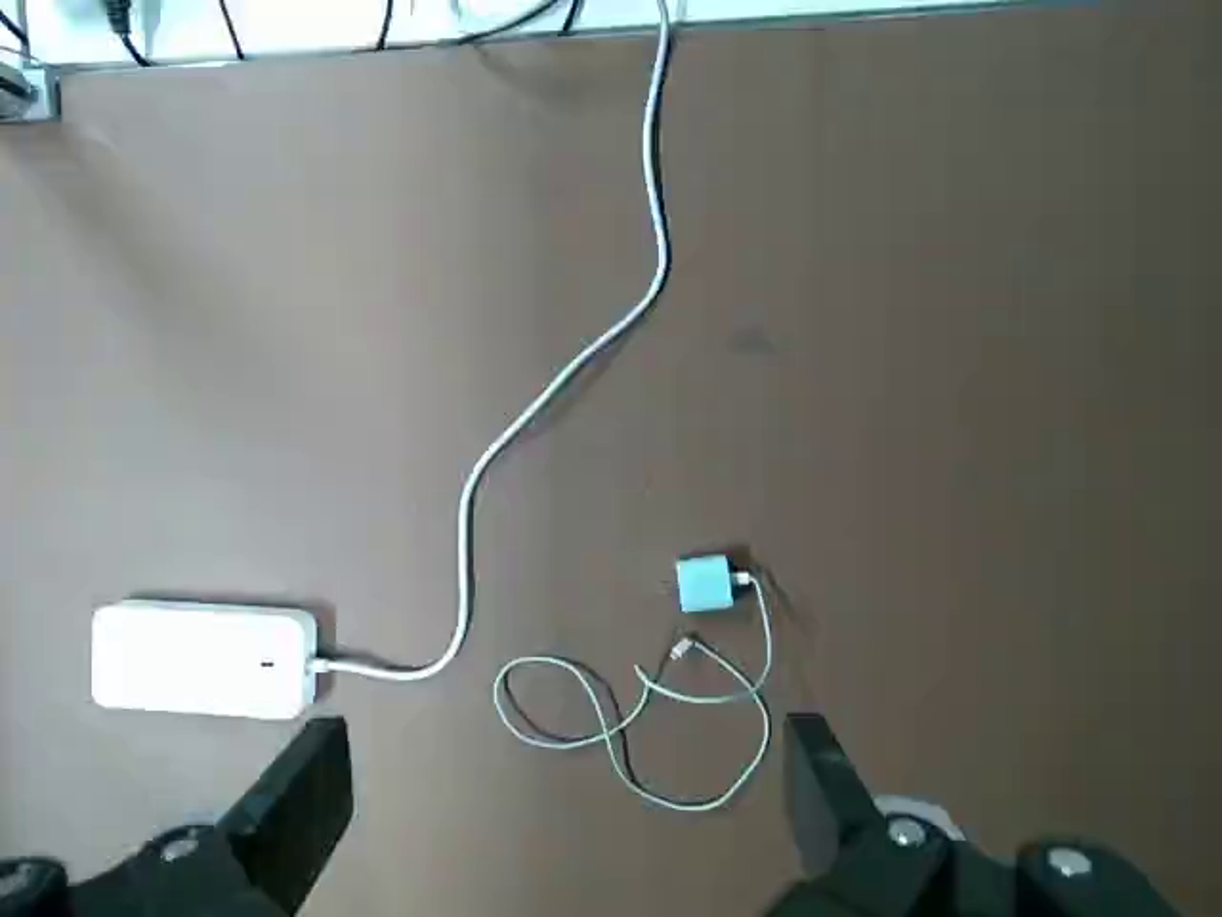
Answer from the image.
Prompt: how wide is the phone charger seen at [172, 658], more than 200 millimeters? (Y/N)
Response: N

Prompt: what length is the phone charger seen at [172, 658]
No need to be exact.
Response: 187 millimeters

